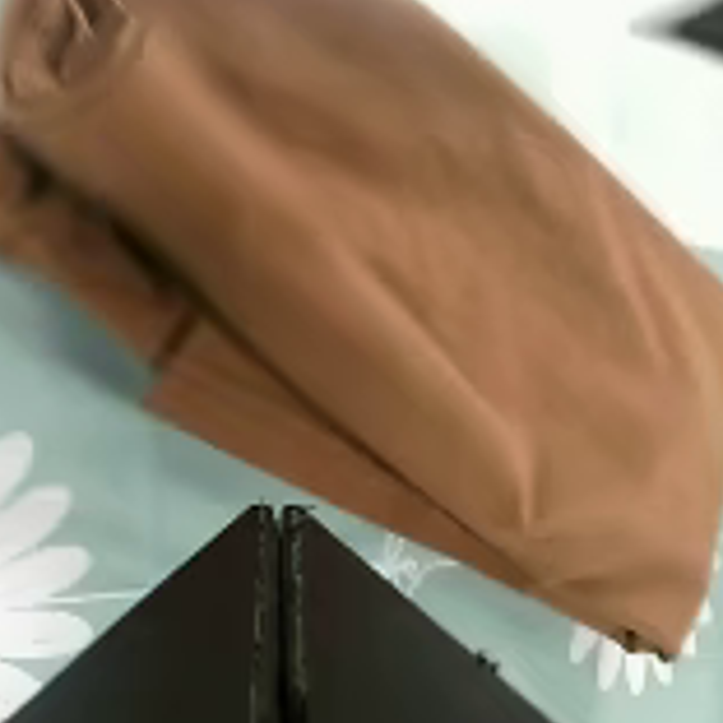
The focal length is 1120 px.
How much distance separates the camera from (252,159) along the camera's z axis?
334 millimetres

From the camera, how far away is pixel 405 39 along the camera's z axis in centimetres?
39.3

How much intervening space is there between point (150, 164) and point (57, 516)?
0.341 feet

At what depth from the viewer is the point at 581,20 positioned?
1.572 feet

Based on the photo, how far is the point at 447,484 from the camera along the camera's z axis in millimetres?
371

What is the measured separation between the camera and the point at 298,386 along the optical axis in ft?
1.17

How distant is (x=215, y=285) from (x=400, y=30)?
0.408 feet

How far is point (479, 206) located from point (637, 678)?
212 mm

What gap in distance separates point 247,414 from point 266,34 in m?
0.12

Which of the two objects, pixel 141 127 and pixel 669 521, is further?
pixel 669 521

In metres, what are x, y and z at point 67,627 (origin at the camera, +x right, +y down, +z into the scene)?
(-0.083, 0.075, 0.310)

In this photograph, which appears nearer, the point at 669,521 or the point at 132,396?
the point at 132,396

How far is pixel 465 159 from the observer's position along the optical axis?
1.281 feet

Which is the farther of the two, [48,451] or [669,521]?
[669,521]

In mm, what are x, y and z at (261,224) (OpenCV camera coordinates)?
(-29, -40, 327)

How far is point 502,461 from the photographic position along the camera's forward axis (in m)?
0.37

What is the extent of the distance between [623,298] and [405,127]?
10.0cm

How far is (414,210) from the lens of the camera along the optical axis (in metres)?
0.38

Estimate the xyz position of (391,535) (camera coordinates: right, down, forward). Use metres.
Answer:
(0.010, 0.061, 0.389)

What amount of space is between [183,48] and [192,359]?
0.10 metres

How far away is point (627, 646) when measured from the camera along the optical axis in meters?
0.43
